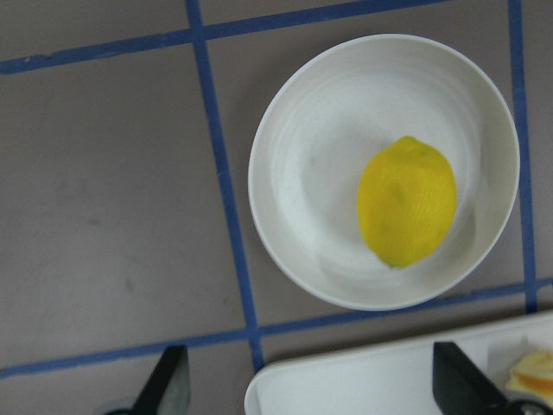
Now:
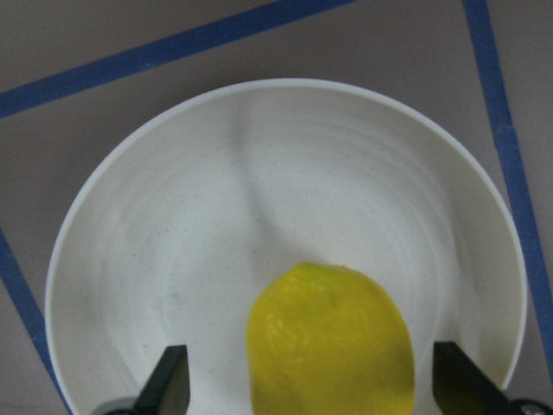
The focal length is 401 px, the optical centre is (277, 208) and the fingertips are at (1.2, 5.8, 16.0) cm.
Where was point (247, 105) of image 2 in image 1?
[383, 48]
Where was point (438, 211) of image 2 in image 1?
[474, 131]
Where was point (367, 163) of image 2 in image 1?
[439, 96]
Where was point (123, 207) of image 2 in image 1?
[297, 99]
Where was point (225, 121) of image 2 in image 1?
[367, 56]
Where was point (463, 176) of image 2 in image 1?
[494, 109]
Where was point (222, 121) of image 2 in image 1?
[365, 56]
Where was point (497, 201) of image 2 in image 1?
[511, 125]
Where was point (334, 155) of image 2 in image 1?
[421, 88]
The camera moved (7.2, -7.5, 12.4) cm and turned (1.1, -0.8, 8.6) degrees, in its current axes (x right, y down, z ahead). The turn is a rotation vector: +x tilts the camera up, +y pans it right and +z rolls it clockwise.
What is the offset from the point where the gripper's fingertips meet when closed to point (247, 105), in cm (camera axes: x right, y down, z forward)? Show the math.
In image 1: (383, 48)
Lens distortion: small
Without the rotation = (383, 48) rotated by (-1.1, 0.8, -8.6) degrees = (364, 42)
Parallax in x = 364 - 247 = 117 px
Pixels from centre = 364 - 277 = 87 px
Depth = (focal length * move right - pixels from centre * move ahead) / parallax = (401 * 7.2 - 87 * 12.4) / 117 = (2887.2 - 1078.8) / 117 = 1808.4 / 117 = 15.5 cm
Right of the camera = (x - centre x) * depth / focal length = (247 - 277) * 15.5 / 401 = -1.2 cm
Down from the camera = (y - centre y) * depth / focal length = (105 - 208) * 15.5 / 401 = -4.0 cm
From the fingertips = (right, down, depth) - fingertips = (-1.2, -4.0, 15.5) - (1.2, 5.8, 16.0) = (-2.4, -9.8, -0.5) cm
Between the fingers? no
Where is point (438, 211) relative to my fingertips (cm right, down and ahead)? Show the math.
In image 1: (474, 131)
Lens distortion: small
Without the rotation = (474, 131) rotated by (-1.1, 0.8, -8.6) degrees = (467, 109)
Parallax in y = 109 - 211 = -102 px
Pixels from centre = 109 - 208 = -99 px
Depth = (focal length * move down - pixels from centre * move ahead) / parallax = (401 * (-7.5) - (-99) * 12.4) / (-102) = (-3007.5 - (-1227.6)) / (-102) = -1779.9 / (-102) = 17.4 cm
Right of the camera = (x - centre x) * depth / focal length = (438 - 277) * 17.4 / 401 = 7.0 cm
Down from the camera = (y - centre y) * depth / focal length = (211 - 208) * 17.4 / 401 = 0.1 cm
From the fingertips = (right, down, depth) - fingertips = (7.0, 0.1, 17.4) - (1.2, 5.8, 16.0) = (5.8, -5.7, 1.4) cm
Between the fingers? no
